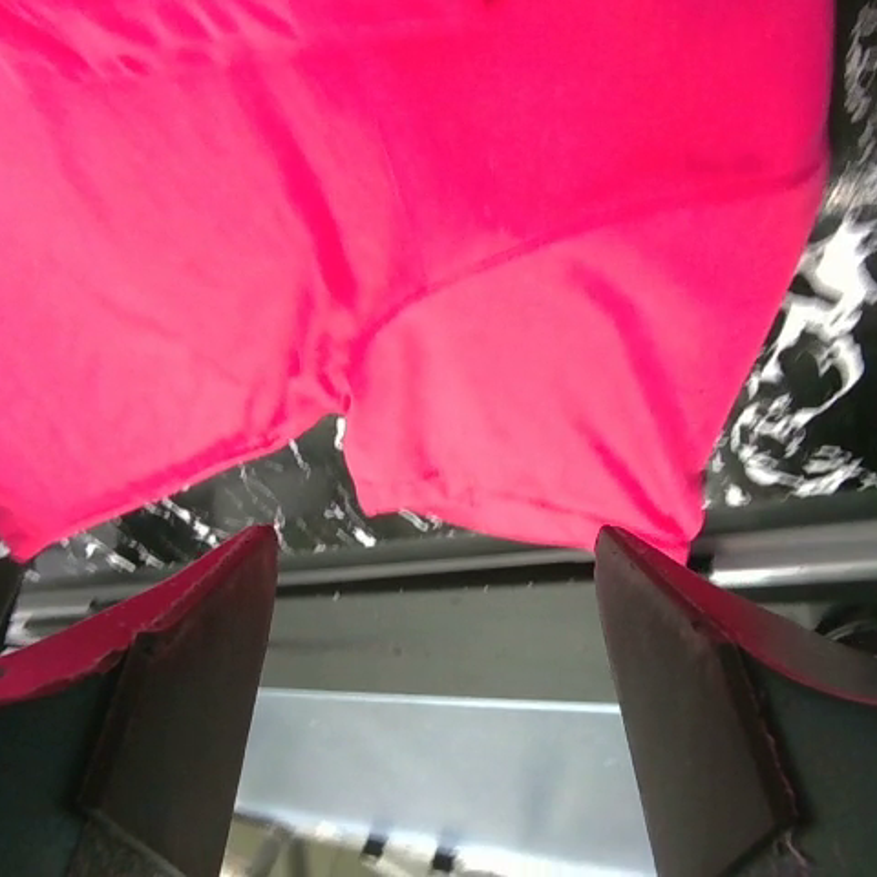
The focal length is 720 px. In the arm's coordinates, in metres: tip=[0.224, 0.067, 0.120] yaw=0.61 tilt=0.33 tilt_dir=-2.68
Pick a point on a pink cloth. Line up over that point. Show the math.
Pink cloth: at (161, 232)
Where the gripper would land: (545, 271)
Error right in the image: about -0.144 m
Error up in the image: about -0.015 m (measured in the arm's xy plane; from this camera angle, the point appears above the landing spot)
Image right, in the arm's axes = (cos(yaw), sin(yaw)) = (cos(0.61), sin(0.61)) = (0.820, 0.573)
Image up, in the arm's axes = (-sin(yaw), cos(yaw)) = (-0.573, 0.820)
Move = error right * image right + error up * image up = -0.144 * (0.820, 0.573) + (-0.015) * (-0.573, 0.820) = (-0.109, -0.095) m
Goal = tip + move = (0.224, 0.067) + (-0.109, -0.095) = (0.115, -0.028) m
Length of the move = sqrt((-0.109)^2 + (-0.095)^2) = 0.145 m
Lined up before moving (within 0.02 m)? 0.145 >= 0.02, so no
